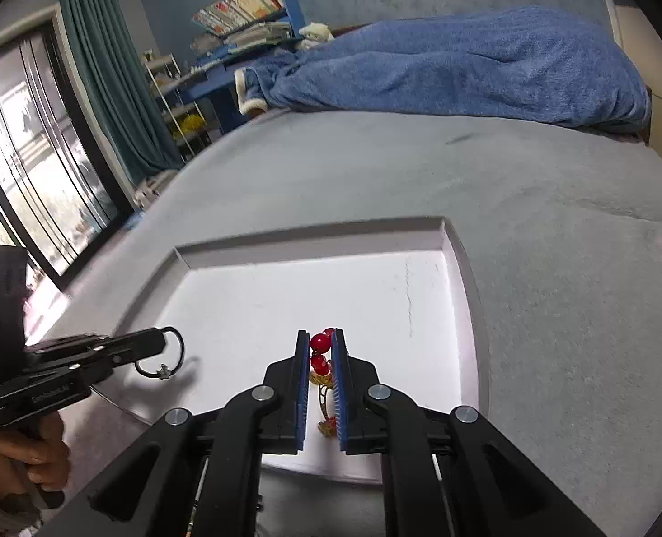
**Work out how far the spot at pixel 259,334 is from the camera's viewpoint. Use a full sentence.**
The spot at pixel 259,334 appears at a camera distance of 21.7 cm.

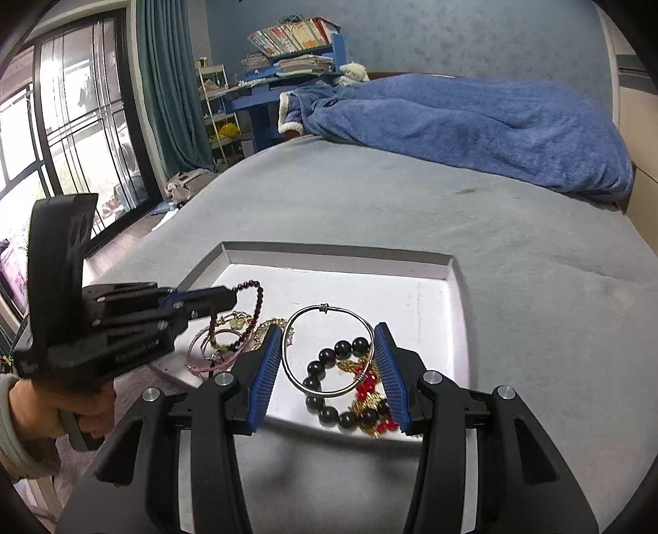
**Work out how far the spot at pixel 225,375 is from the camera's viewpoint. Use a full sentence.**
The spot at pixel 225,375 appears at a camera distance of 7.7 cm.

